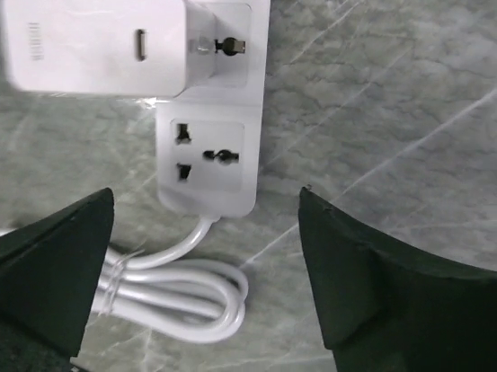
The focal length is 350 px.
Q1. Suppose a toy car drives from the white adapter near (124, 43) straight to the photo's right side. Does it have to cross the middle of the photo?
A1. yes

Q2. If the photo is trimmed a little at a time from the top, which of the white adapter or the white socket strip gets cut off first?
A2. the white adapter

Q3. Moving the white adapter only sideways to close the gap with the white socket strip, does it go right or left?
A3. right

